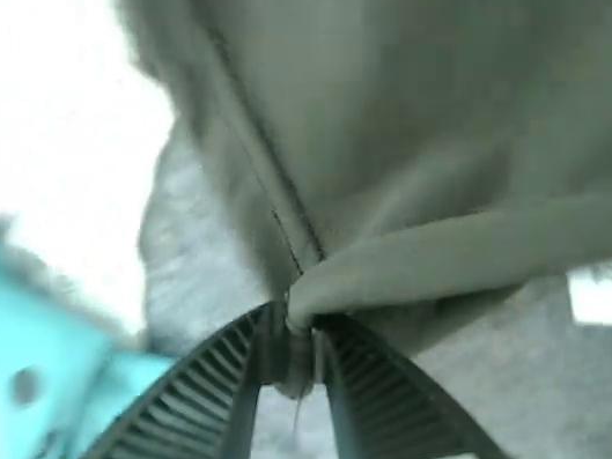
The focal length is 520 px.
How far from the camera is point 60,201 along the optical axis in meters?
0.165

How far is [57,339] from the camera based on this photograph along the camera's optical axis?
0.157m

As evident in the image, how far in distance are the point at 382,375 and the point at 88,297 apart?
0.357 ft

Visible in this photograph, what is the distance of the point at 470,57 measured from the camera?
133 mm

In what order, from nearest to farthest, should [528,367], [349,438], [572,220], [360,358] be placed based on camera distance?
[349,438] → [360,358] → [572,220] → [528,367]

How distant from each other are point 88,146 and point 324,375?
102mm

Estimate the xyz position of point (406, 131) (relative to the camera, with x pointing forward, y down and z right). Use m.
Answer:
(0.139, -0.026, 0.027)

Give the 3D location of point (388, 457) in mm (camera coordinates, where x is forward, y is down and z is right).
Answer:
(81, 35, 13)

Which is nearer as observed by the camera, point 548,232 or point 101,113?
point 548,232

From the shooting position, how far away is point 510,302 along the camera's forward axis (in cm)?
15.0

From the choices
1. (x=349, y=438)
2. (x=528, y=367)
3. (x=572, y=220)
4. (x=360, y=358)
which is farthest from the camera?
(x=528, y=367)

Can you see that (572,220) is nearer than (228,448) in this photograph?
No

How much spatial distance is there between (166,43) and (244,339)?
0.086 metres

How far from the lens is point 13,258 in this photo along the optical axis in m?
0.168

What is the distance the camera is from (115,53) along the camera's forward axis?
15.4 cm

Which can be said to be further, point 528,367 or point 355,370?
point 528,367

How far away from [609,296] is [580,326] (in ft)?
0.038

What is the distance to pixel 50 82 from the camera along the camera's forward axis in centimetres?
15.8

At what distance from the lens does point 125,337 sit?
0.561 ft

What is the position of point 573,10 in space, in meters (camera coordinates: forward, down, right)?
(0.126, -0.054, 0.065)

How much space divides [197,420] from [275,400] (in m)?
0.084

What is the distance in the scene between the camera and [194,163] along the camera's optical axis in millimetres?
157

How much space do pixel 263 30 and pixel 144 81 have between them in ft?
0.128
